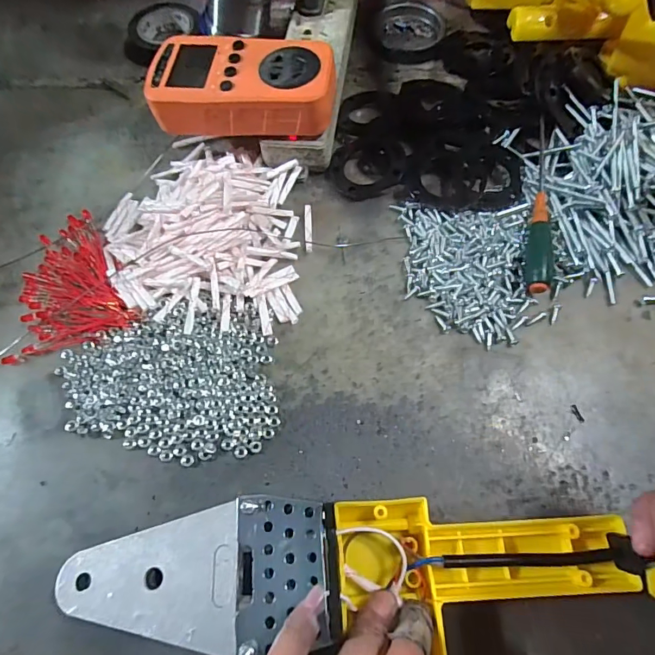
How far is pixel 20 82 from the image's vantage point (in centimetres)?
36.7

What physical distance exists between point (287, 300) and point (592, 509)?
0.718 ft

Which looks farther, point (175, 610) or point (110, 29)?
point (110, 29)

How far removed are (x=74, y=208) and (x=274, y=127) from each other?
0.162m

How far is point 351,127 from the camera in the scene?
0.353 meters

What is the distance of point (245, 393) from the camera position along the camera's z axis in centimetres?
26.7

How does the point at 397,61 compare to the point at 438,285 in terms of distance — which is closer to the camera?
the point at 438,285

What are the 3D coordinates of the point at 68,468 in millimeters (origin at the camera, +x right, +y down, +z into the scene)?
(-154, 84, 254)

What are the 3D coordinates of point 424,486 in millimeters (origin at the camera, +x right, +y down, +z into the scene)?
(56, 92, 248)

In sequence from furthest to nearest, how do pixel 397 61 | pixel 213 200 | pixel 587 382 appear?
pixel 397 61 > pixel 213 200 > pixel 587 382

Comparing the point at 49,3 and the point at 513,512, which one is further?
the point at 49,3

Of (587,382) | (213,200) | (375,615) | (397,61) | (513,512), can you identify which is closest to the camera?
(375,615)

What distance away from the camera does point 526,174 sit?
1.049ft

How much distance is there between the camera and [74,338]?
0.283m

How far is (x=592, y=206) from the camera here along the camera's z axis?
0.303 m

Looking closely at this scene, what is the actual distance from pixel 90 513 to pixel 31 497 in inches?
1.52

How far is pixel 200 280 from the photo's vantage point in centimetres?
28.8

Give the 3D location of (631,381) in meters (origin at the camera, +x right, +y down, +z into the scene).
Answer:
(0.191, 0.034, 0.269)

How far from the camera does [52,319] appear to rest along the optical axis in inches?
11.24

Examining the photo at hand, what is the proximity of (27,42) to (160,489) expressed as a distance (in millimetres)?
420

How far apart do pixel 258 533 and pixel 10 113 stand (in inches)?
15.34

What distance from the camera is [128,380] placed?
271 millimetres

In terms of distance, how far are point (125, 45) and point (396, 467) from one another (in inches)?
16.80
